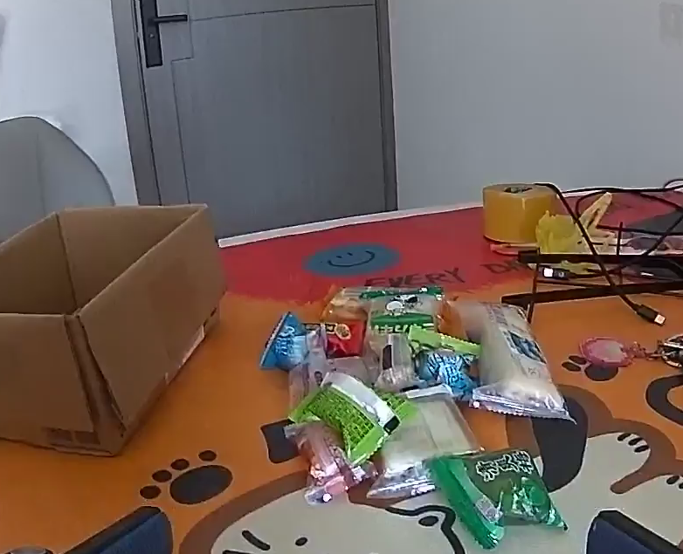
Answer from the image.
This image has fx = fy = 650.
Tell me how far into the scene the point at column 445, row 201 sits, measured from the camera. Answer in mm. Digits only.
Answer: 1868
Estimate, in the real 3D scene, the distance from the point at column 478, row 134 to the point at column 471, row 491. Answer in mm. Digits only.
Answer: 1412
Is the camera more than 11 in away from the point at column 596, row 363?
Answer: Yes
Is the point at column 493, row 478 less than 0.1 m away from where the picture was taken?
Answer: No
